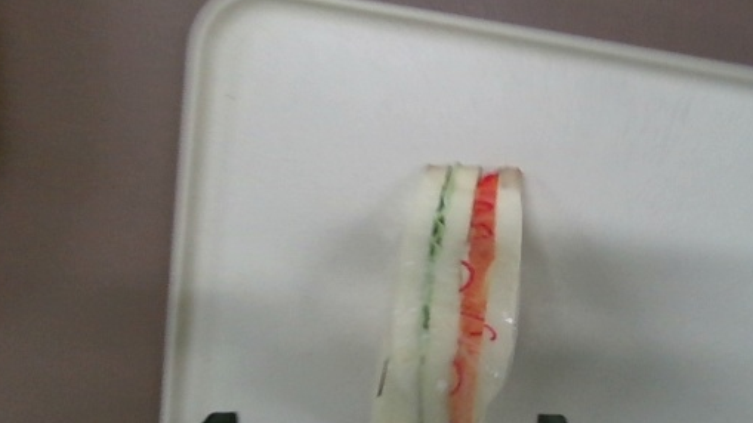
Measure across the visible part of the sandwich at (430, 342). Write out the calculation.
True size ~ 5.0 cm
Edge pixels: (386, 335), (513, 357)
Apparent size = sqrt((513 - 386)**2 + (357 - 335)**2) = 129 px
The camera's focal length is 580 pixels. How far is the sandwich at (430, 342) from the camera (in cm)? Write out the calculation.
Distance from the camera = focal length * true size / apparent size = 580 * 5.0 / 129 = 22.5 cm
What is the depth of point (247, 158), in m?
0.285
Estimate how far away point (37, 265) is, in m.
0.307
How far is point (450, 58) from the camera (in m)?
0.269
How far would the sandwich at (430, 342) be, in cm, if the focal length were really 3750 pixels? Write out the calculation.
Distance from the camera = focal length * true size / apparent size = 3750 * 5.0 / 129 = 145.3 cm
